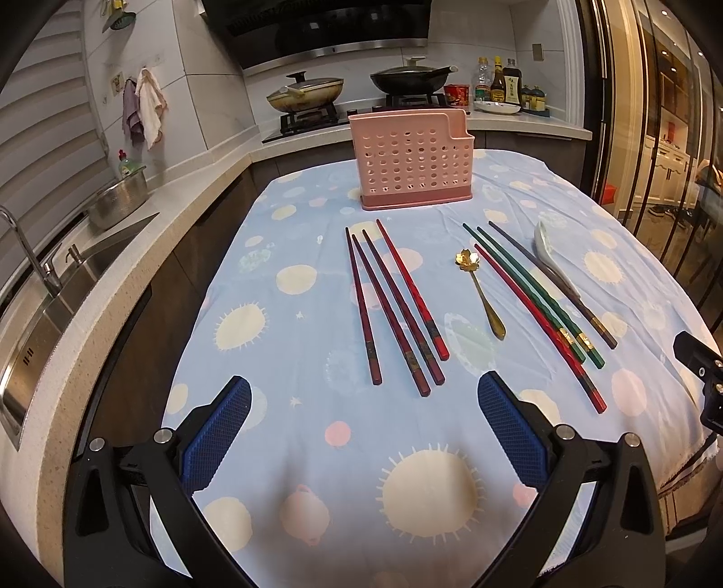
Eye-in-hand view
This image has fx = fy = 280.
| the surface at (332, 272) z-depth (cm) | 31 |
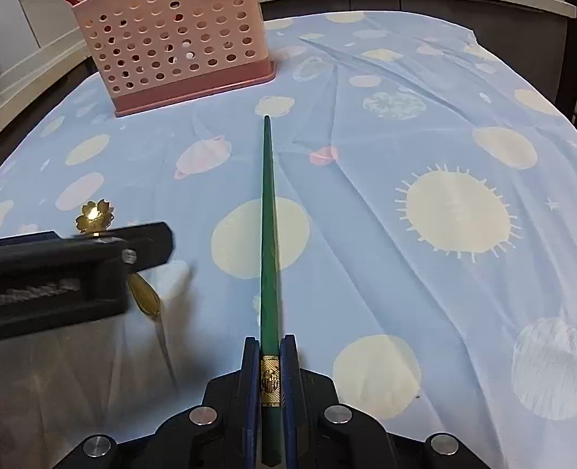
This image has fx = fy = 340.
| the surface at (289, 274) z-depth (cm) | 16 |
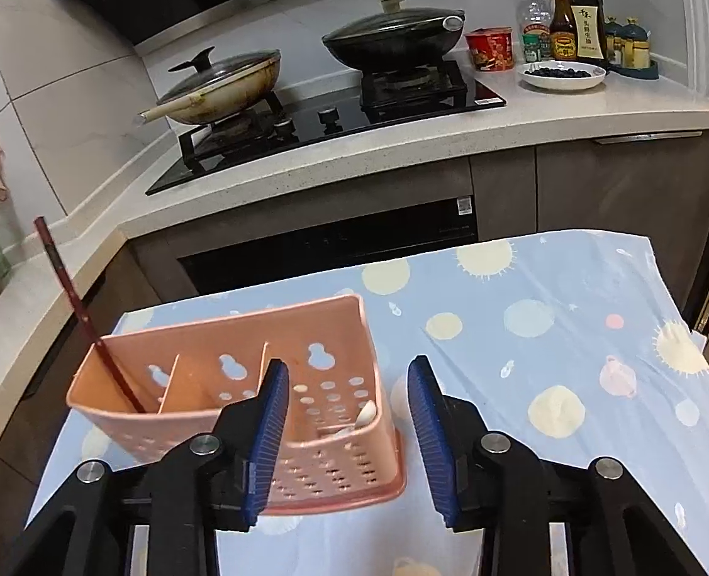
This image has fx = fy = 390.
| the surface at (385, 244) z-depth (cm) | 71 |
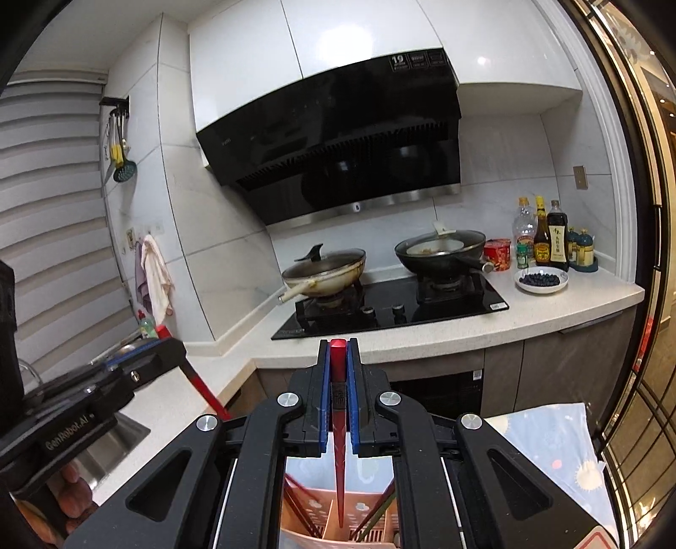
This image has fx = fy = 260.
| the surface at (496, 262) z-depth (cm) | 90 |
